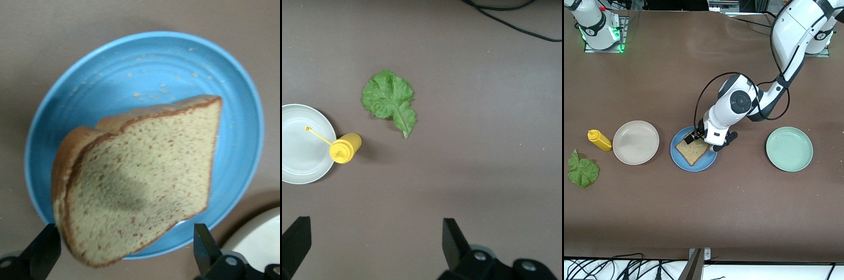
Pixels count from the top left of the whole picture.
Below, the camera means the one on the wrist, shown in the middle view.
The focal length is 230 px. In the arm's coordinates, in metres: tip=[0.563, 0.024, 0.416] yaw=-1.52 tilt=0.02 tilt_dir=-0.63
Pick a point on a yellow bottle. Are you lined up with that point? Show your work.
Yellow bottle: at (346, 146)
Spot straight below the gripper: (386, 147)
Error right in the image ≈ -0.072 m
Error up in the image ≈ 0.024 m
Image right, in the arm's axes = (cos(yaw), sin(yaw)) = (cos(-1.52), sin(-1.52)) = (0.051, -0.999)
Image up, in the arm's axes = (-sin(yaw), cos(yaw)) = (0.999, 0.051)
Move = error right × image right + error up × image up = -0.072 × (0.051, -0.999) + 0.024 × (0.999, 0.051) = (0.020, 0.073) m
New position = tip + move = (0.563, 0.024) + (0.020, 0.073) = (0.583, 0.097) m
Length of the move = √(0.020² + 0.073²) = 0.076 m
Lined up (within 0.02 m)? 0.076 ≥ 0.02, so no
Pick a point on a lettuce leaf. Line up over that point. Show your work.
Lettuce leaf: at (389, 101)
Spot straight below the gripper: (386, 147)
Error right in the image ≈ 0.011 m
Error up in the image ≈ 0.117 m
Image right, in the arm's axes = (cos(yaw), sin(yaw)) = (cos(-1.52), sin(-1.52)) = (0.051, -0.999)
Image up, in the arm's axes = (-sin(yaw), cos(yaw)) = (0.999, 0.051)
Move = error right × image right + error up × image up = 0.011 × (0.051, -0.999) + 0.117 × (0.999, 0.051) = (0.117, -0.005) m
New position = tip + move = (0.563, 0.024) + (0.117, -0.005) = (0.680, 0.019) m
Length of the move = √(0.117² + (-0.005)²) = 0.117 m
Lined up to begin with (within 0.02 m)? 0.117 ≥ 0.02, so no
